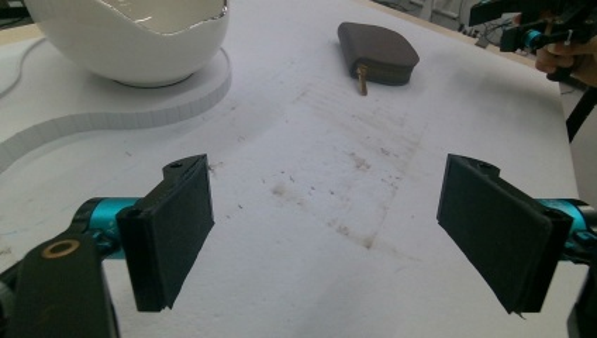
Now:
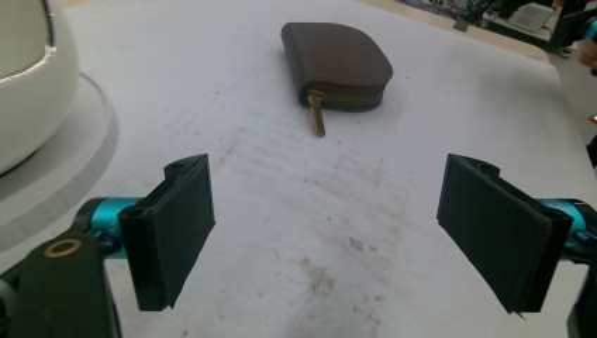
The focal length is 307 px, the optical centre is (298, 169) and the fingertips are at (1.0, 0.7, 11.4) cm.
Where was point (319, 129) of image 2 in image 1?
[363, 90]
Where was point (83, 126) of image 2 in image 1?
[216, 69]
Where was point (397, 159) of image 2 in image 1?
[417, 115]
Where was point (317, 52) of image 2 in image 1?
[365, 41]
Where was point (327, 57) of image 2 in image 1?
[371, 44]
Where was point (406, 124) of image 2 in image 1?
[426, 97]
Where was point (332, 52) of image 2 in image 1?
[376, 42]
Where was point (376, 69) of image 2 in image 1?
[407, 56]
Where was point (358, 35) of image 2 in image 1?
[394, 34]
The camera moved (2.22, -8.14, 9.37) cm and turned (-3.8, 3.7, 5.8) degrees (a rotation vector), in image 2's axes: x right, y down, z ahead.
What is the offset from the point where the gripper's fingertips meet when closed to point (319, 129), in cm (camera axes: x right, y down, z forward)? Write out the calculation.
Same point in image 1: (363, 90)
Lens distortion: small
Without the rotation = (363, 90) rotated by (3.8, -3.7, -5.8) degrees = (334, 64)
Parallax in y = 64 - 129 = -65 px
Pixels from centre = 64 - 169 = -105 px
Depth = (focal length * move down - pixels from centre * move ahead) / parallax = (307 * (-8.14) - (-105) * 9.37) / (-65) = (-2498.98 - (-983.85)) / (-65) = -1515.13 / (-65) = 23.3 cm
Right of the camera = (x - centre x) * depth / focal length = (319 - 298) * 23.3 / 307 = 1.6 cm
Down from the camera = (y - centre y) * depth / focal length = (129 - 169) * 23.3 / 307 = -3.0 cm
From the fingertips = (right, down, depth) - fingertips = (1.6, -3.0, 23.3) - (1.0, 0.7, 11.4) = (0.6, -3.7, 11.9) cm
Between the fingers? no
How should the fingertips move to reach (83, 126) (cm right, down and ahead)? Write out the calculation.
Same point in image 1: (216, 69)
Lens distortion: small
Without the rotation = (216, 69) rotated by (3.8, -3.7, -5.8) degrees = (181, 54)
Parallax in x = 181 - 83 = 98 px
Pixels from centre = 181 - 298 = -117 px
Depth = (focal length * move right - pixels from centre * move ahead) / parallax = (307 * 2.22 - (-117) * 9.37) / 98 = (681.54 - (-1096.29)) / 98 = 1777.83 / 98 = 18.1 cm
Right of the camera ~ -12.8 cm
Down from the camera ~ -2.6 cm
From the fingertips = (right, down, depth) - fingertips = (-12.8, -2.6, 18.1) - (1.0, 0.7, 11.4) = (-13.8, -3.3, 6.7) cm
Between the fingers? no
